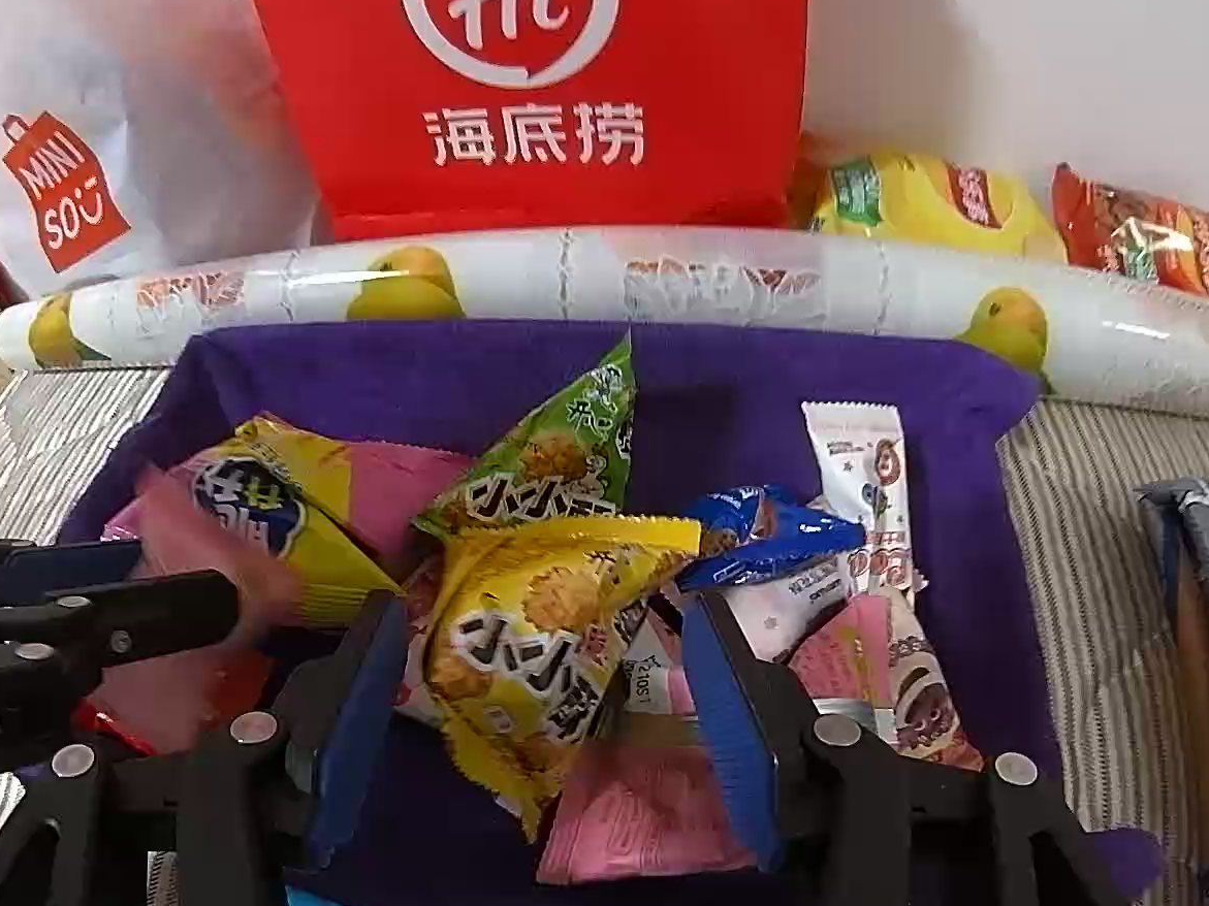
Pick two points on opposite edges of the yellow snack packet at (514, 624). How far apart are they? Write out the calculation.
True size ≈ 4.9 cm
Edge pixels: (441, 582), (609, 679)
Size in pixels = sqrt((609 - 441)^2 + (679 - 582)^2) = 194 px
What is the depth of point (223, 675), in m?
0.169
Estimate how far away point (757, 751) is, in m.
0.075
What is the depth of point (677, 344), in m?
0.233
